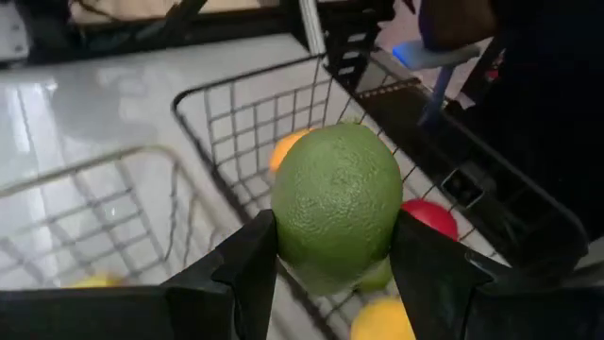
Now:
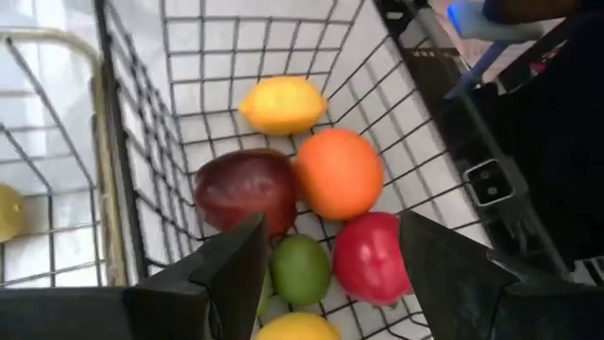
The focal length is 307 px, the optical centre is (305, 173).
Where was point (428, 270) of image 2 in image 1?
on the gripper
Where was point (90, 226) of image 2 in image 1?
hidden
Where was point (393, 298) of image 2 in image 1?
hidden
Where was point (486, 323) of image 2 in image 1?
on the gripper
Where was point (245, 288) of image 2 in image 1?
on the gripper
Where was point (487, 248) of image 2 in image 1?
on the gripper
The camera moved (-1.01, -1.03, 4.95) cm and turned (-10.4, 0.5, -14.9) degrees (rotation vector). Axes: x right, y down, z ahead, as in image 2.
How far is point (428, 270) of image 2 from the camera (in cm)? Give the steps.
Match in image 1: it moves with the camera, so can't triangulate
Depth: about 8.4 cm
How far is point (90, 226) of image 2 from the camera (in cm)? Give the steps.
Match in image 1: hidden, so can't triangulate
Depth: about 22.0 cm
